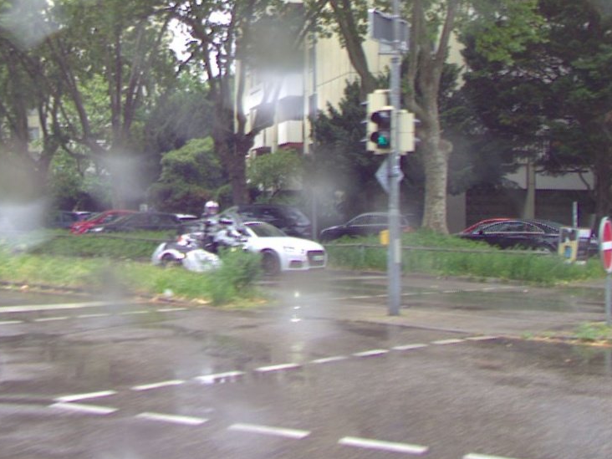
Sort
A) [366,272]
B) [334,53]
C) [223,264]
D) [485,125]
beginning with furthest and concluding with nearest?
[334,53]
[485,125]
[366,272]
[223,264]

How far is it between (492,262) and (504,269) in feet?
0.98

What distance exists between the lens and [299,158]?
4912 cm

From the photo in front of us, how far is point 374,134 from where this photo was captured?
12.2 m

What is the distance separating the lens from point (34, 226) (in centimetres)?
3319

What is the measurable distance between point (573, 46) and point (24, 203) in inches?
886

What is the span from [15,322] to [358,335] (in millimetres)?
4107

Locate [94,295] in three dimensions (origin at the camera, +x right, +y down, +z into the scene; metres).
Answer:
(-3.50, 1.09, 13.62)

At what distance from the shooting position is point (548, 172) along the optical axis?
48085 mm

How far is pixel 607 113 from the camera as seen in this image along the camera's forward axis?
3422 centimetres

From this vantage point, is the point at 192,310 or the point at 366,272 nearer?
the point at 192,310

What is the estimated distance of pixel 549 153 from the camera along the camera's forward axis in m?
41.7

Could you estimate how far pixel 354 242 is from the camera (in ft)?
77.2

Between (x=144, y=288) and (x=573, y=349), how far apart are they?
6797 mm

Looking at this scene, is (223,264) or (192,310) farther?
(223,264)

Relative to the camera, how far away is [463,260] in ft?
71.0

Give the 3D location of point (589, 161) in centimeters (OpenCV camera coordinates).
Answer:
(1240, -305, 4211)

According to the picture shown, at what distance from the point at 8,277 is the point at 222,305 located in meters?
5.28

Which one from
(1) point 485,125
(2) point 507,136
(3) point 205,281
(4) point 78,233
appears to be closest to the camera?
(3) point 205,281

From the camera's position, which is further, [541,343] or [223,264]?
[223,264]

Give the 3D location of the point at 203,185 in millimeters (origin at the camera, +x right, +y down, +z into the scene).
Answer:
(-7236, -3018, 59191)

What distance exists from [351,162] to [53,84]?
15145mm

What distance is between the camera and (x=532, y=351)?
9.31m
